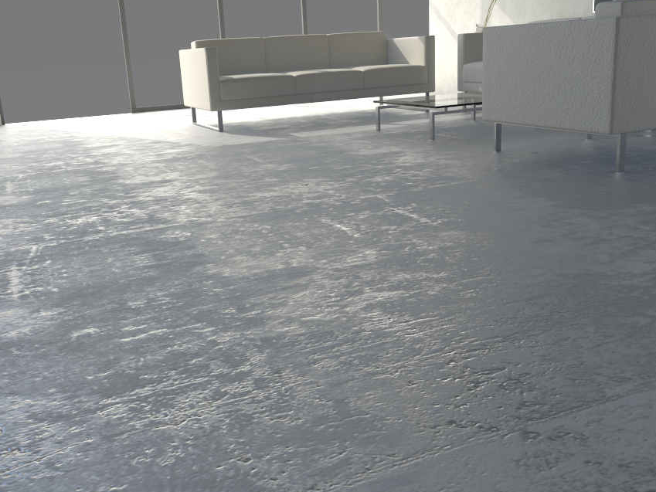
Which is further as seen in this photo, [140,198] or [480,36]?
[480,36]

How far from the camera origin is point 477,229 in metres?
2.03

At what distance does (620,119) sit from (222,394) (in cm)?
215

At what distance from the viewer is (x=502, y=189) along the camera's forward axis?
8.36 ft

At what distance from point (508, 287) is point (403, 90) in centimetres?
410

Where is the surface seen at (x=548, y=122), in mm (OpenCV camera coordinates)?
(944, -530, 2958)

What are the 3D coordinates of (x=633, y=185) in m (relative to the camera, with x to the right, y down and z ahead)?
(1.10, -0.22, 2.51)

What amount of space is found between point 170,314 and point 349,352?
442 millimetres

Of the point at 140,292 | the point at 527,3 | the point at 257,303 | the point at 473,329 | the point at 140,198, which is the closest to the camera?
the point at 473,329

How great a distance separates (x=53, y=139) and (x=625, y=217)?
4175 millimetres

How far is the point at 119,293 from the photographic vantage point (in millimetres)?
1627

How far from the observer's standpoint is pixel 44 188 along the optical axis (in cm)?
305

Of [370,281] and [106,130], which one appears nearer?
[370,281]

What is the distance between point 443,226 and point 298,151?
70.9 inches

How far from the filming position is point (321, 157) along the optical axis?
11.5ft

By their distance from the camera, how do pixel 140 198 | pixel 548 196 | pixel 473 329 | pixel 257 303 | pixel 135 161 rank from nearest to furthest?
pixel 473 329 < pixel 257 303 < pixel 548 196 < pixel 140 198 < pixel 135 161

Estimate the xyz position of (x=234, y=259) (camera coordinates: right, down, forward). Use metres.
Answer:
(-0.25, 0.04, 1.85)

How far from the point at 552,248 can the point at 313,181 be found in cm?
129

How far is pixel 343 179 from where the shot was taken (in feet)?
9.49

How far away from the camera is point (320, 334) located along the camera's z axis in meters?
1.34

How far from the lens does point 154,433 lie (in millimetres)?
1015

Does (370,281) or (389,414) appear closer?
(389,414)

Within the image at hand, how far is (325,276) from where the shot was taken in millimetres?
1676
